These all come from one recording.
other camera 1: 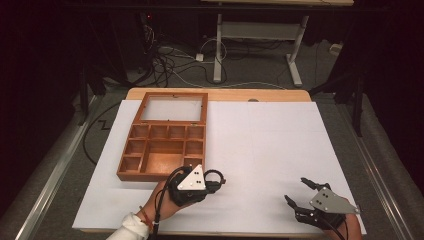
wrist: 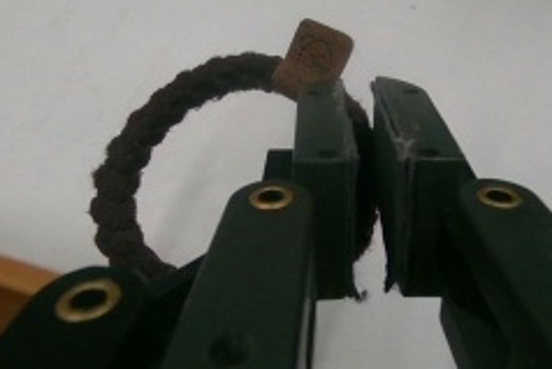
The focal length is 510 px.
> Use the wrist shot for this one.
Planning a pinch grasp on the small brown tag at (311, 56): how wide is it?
~1.2 centimeters
